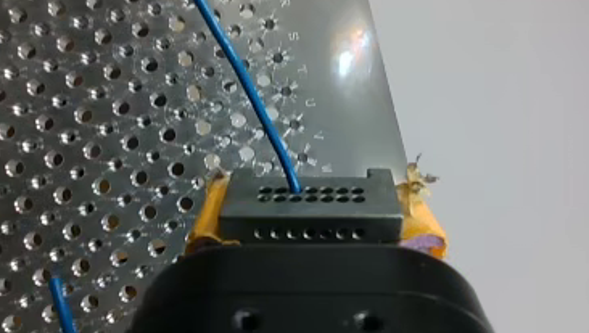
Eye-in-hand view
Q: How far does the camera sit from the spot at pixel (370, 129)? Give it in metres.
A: The camera is 0.285 metres from the spot at pixel (370, 129).
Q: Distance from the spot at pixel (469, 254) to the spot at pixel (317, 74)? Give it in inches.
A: I get 5.7 inches.
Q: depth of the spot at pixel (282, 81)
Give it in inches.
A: Somewhere near 11.0 inches.
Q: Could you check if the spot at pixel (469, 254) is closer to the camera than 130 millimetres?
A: no
